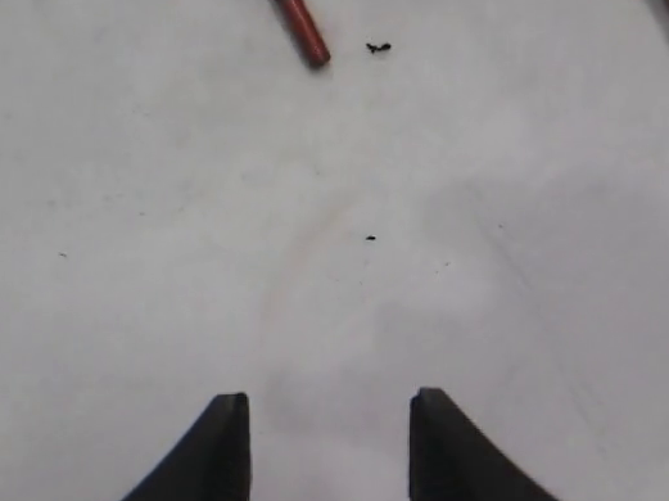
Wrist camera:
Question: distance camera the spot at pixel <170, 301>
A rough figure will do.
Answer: I'd say 0.23 meters.

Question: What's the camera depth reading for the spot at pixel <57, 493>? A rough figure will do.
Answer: It's 0.23 meters away.

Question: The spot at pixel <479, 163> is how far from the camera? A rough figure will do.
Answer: I'd say 0.25 meters.

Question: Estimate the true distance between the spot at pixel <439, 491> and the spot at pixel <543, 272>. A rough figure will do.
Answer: 0.18 meters

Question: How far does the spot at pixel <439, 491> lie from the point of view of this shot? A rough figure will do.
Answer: 0.10 meters, roughly.

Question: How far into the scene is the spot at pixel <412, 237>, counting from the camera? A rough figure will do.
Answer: Approximately 0.25 meters.

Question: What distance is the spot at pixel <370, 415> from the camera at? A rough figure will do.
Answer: It's roughly 0.25 meters from the lens.

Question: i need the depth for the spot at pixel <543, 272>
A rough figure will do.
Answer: 0.26 meters, roughly.

